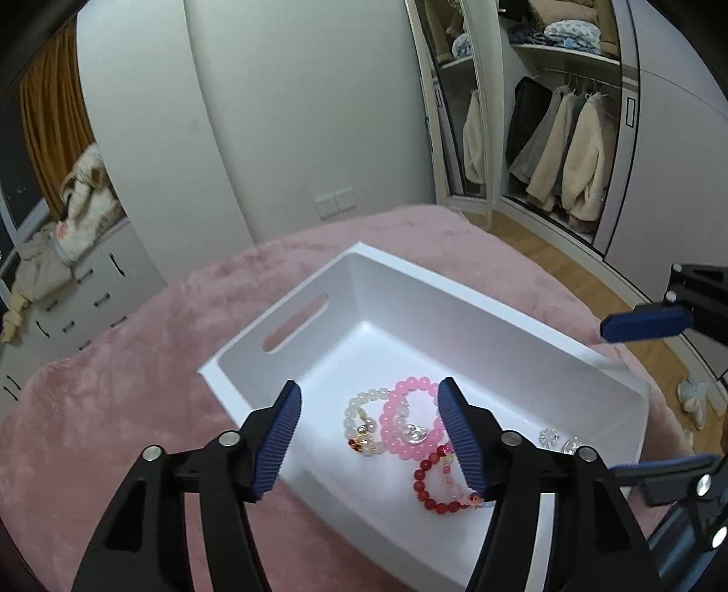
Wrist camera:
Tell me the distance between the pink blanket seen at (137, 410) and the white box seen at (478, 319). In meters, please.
They're about 0.406m apart.
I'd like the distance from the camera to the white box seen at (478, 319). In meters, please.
I'd say 0.196m.
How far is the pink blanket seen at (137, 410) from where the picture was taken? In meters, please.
Roughly 0.257m from the viewpoint.
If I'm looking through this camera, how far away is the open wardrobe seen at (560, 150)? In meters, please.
It's 0.967m away.
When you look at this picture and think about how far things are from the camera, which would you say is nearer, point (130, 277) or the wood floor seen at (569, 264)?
The nearer one is point (130, 277).
